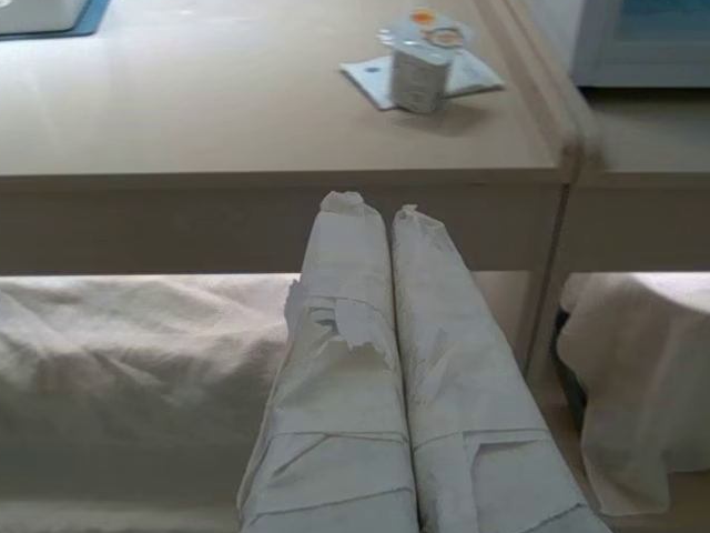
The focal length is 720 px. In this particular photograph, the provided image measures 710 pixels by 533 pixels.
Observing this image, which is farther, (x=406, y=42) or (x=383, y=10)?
(x=383, y=10)

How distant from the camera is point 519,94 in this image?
25.58 inches

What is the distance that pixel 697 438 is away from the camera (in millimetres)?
884

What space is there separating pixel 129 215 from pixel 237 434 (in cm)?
37.5

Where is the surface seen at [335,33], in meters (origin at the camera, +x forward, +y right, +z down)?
(0.780, -0.023, -0.249)

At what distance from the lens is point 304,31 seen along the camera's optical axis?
2.561ft

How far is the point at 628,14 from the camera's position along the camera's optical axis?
65.8 cm

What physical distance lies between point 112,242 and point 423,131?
10.56 inches

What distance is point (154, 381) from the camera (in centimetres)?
84.0

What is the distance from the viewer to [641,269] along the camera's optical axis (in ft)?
2.041

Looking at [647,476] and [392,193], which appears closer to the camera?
[392,193]

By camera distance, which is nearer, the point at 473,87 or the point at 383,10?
the point at 473,87

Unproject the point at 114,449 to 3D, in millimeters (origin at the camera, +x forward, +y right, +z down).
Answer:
(861, -293, 222)

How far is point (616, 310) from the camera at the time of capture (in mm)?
877

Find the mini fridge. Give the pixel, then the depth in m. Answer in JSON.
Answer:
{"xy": [587, 2], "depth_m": 0.588}

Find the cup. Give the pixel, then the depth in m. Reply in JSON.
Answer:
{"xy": [419, 71], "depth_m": 0.592}

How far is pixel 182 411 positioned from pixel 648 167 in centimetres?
56.8

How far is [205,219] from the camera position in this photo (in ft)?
1.863

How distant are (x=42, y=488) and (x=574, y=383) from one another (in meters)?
0.708
